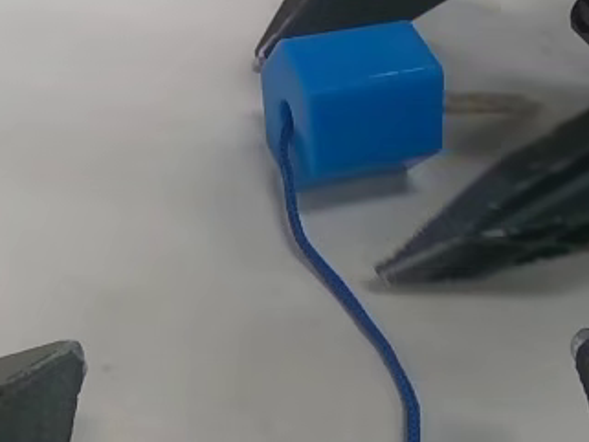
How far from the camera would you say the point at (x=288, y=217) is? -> 15.5 cm.
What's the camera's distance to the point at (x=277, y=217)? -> 15.6 cm.
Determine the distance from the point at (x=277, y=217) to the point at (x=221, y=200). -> 1.3 cm.
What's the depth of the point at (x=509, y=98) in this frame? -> 18.7 cm.
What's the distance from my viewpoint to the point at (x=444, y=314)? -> 14.2 cm.
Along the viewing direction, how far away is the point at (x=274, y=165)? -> 16.6 cm.
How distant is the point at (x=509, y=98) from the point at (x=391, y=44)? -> 4.8 cm.
